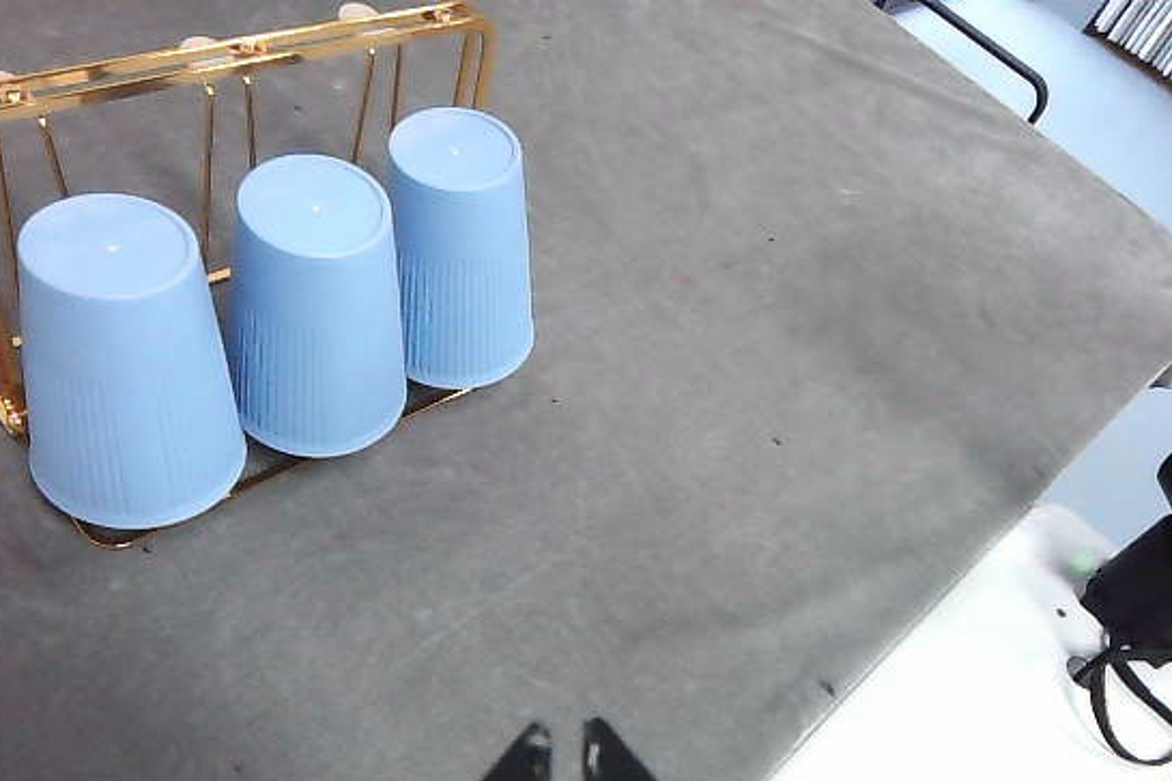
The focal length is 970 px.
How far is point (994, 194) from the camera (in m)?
0.818
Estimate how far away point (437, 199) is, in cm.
40.8
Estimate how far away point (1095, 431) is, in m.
0.672
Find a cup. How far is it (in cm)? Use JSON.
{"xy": [138, 446], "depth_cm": 36.2}
